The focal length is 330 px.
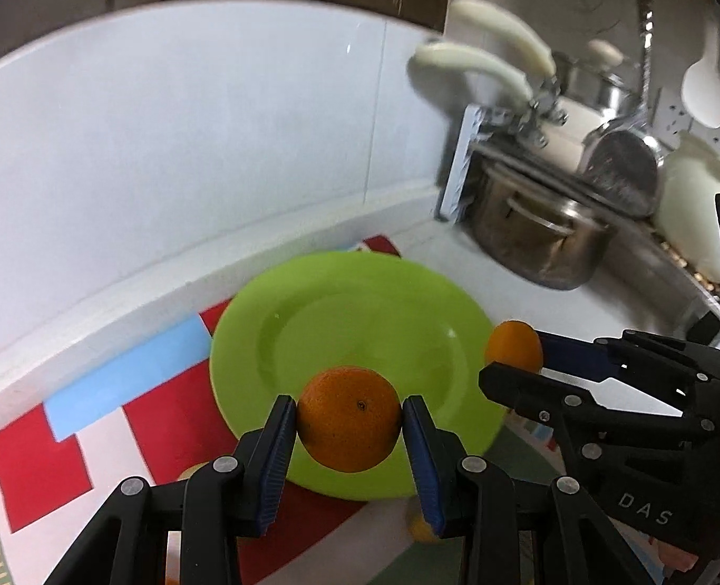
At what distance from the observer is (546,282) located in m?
0.34

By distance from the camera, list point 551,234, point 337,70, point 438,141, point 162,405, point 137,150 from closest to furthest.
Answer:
1. point 137,150
2. point 162,405
3. point 337,70
4. point 551,234
5. point 438,141

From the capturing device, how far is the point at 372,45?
0.737ft

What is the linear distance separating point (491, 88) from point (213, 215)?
1.355ft

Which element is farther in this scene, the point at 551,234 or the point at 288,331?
the point at 551,234

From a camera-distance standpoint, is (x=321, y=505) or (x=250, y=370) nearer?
(x=321, y=505)

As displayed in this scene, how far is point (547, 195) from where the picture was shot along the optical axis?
0.28m

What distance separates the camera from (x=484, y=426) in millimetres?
188

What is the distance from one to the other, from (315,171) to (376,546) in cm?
28.8

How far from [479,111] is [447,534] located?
1.284 feet

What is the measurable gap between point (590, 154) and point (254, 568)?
43.8cm

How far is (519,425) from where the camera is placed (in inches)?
8.20

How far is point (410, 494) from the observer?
0.496 ft

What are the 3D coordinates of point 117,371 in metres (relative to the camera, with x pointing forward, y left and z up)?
(0.189, 0.183, -0.056)

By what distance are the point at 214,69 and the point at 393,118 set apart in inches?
7.49

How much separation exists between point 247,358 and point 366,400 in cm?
13.2

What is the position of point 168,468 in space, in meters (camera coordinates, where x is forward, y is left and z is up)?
(0.155, 0.120, -0.108)

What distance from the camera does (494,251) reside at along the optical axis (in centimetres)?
36.7

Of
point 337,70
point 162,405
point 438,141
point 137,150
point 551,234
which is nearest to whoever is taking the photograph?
point 137,150

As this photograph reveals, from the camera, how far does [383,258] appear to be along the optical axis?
1.008ft

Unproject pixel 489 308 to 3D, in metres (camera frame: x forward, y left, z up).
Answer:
(0.308, -0.131, -0.014)

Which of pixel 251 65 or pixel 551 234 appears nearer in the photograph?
pixel 251 65

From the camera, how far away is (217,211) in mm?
228
